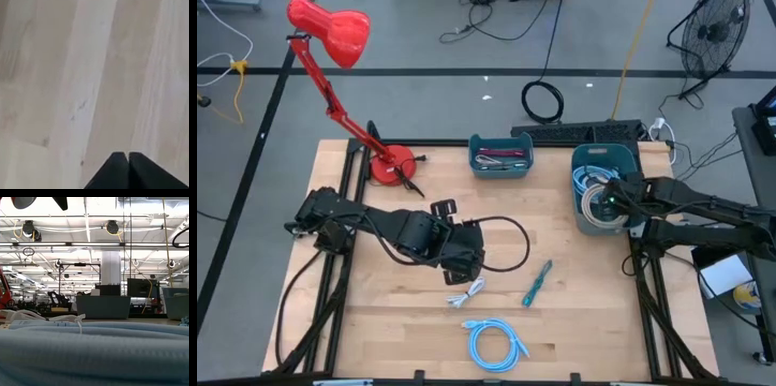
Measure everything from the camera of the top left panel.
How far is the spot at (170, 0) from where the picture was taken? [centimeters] Approximately 34.2 centimeters
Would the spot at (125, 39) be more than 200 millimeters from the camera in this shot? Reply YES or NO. YES
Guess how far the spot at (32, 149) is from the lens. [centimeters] Approximately 38.5 centimeters
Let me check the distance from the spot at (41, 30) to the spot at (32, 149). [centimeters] Approximately 14.2 centimeters
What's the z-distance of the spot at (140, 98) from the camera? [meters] Approximately 0.344 meters
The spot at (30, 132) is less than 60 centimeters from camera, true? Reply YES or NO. YES
